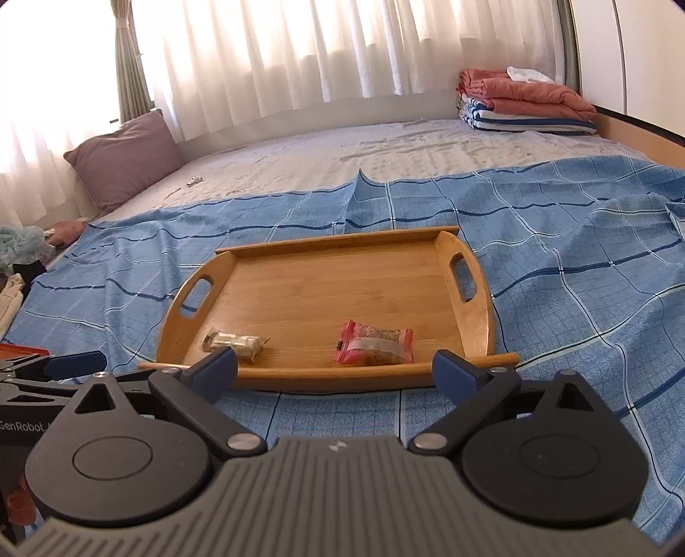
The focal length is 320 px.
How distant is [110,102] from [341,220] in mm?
1617

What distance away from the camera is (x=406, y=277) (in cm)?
38.1

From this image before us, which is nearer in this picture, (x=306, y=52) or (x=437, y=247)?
(x=437, y=247)

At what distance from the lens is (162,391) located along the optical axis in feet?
0.234

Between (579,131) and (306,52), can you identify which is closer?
(579,131)

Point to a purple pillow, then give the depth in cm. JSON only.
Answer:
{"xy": [123, 160], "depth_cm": 119.5}

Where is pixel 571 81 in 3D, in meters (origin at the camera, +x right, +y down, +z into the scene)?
(1.113, -0.925, 1.016)

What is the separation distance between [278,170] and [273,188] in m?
0.183

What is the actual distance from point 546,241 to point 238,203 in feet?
2.140

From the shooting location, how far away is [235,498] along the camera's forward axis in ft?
0.132

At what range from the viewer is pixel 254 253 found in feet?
1.568

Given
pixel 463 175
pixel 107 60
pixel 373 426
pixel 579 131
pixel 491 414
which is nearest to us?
pixel 491 414

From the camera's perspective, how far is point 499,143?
0.878 metres

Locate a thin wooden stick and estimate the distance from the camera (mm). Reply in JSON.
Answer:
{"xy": [492, 359], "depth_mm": 236}

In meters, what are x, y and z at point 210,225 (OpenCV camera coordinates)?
(-0.275, -0.103, 0.634)

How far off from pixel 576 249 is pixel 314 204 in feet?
1.574

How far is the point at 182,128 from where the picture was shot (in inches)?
59.58

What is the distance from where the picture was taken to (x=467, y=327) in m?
0.285

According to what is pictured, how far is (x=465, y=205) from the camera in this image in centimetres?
50.3
